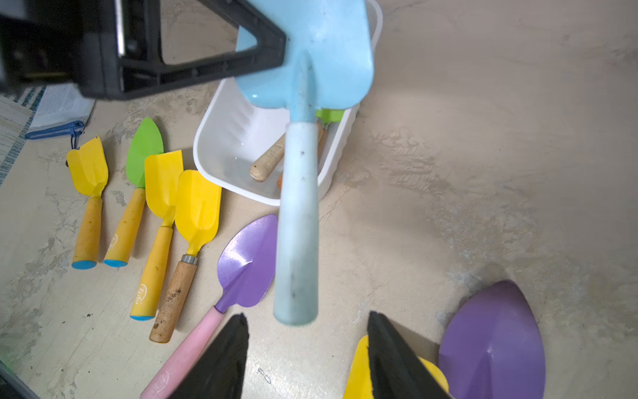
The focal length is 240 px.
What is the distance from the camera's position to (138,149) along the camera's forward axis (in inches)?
14.14

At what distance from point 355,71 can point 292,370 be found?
26.0 centimetres

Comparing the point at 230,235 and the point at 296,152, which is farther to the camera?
the point at 230,235

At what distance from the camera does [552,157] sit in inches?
9.91

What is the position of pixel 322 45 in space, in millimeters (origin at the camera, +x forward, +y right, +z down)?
(140, 2, -85)

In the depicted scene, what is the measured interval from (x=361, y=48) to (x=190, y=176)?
10.52 inches

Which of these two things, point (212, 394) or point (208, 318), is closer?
point (212, 394)

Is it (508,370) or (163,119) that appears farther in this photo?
(163,119)

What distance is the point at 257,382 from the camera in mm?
252

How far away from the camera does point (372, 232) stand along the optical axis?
0.268 metres

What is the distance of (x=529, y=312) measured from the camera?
21.0cm

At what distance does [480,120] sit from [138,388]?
1.597ft

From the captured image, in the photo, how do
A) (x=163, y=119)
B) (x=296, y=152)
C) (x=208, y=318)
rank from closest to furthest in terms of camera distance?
(x=296, y=152) < (x=208, y=318) < (x=163, y=119)

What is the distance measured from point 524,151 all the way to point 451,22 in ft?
0.607

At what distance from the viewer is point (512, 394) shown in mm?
209

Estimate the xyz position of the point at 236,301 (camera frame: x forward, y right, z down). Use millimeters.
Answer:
(277, -96, 109)

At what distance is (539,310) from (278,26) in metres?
0.294

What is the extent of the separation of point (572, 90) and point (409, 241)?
22.6 centimetres

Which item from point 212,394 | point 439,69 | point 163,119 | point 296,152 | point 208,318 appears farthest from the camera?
point 163,119

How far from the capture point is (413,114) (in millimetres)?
295

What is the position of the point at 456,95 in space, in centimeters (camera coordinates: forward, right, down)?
(29.1, 16.1, -11.5)

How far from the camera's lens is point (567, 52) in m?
0.278

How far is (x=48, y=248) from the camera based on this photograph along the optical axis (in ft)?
1.204
